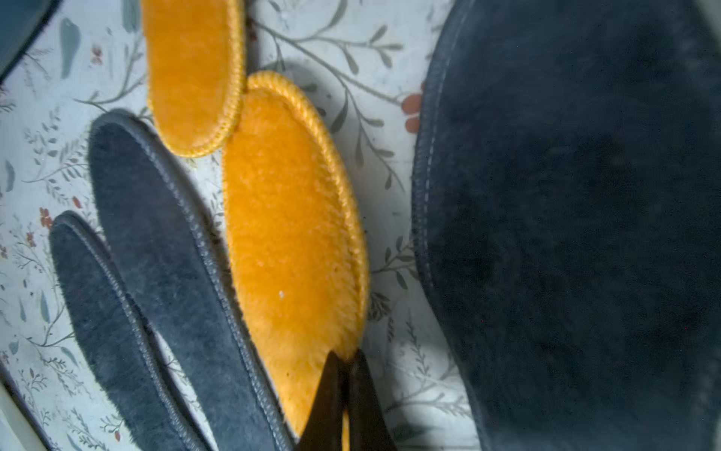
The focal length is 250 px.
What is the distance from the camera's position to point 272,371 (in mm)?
120

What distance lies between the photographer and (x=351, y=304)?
0.296 ft

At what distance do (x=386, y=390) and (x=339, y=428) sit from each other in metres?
0.051

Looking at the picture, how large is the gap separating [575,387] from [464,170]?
0.071 metres

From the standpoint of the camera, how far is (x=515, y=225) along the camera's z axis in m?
0.077

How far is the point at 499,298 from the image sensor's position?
8.2 centimetres

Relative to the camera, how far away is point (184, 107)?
0.111 metres

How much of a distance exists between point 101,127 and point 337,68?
0.143 m

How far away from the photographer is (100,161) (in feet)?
0.483

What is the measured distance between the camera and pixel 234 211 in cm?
11.5

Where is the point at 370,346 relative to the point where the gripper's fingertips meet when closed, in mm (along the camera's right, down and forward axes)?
(8, 0, 15)

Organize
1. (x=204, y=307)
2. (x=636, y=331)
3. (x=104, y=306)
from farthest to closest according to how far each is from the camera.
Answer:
(x=104, y=306) → (x=204, y=307) → (x=636, y=331)

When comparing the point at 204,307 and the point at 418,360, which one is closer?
the point at 418,360

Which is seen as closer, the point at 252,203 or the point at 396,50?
the point at 396,50

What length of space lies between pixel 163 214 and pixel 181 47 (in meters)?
0.074

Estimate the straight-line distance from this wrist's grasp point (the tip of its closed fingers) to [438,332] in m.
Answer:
0.036

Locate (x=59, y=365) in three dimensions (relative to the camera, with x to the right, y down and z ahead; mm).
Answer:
(-261, 122, 228)

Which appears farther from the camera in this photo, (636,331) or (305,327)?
(305,327)

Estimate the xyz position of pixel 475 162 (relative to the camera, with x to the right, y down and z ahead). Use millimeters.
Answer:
(40, -17, 79)

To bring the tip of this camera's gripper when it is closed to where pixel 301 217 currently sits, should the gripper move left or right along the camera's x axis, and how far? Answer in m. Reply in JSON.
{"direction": "left", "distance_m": 0.019}

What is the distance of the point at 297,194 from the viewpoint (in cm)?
9.8

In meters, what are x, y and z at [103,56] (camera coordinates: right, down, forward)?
(-0.136, -0.085, 0.139)

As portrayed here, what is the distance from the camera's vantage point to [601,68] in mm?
65

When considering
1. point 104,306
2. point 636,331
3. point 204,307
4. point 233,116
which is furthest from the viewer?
point 104,306

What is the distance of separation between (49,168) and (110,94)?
0.296 feet

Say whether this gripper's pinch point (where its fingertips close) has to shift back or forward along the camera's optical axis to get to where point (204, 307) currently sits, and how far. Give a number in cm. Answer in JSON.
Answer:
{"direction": "forward", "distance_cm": 3.7}

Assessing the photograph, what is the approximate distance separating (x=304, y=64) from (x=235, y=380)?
14.8 cm
